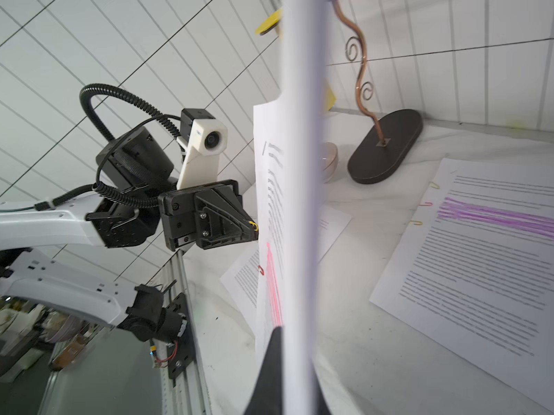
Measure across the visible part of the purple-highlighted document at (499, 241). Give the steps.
True span: about 30.3 cm
Edges: (474, 364), (516, 164)
Span in pixels = sqrt((516 - 474)^2 + (364 - 164)^2) = 204 px
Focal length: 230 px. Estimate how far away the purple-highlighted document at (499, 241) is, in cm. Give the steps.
Depth = focal length * true span / span in pixels = 230 * 30.3 / 204 = 34.2 cm
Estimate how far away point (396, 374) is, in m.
0.308
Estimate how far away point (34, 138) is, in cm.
55.8
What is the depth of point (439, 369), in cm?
28.8
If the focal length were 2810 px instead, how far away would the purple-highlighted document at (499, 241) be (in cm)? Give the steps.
Depth = focal length * true span / span in pixels = 2810 * 30.3 / 204 = 417.4 cm
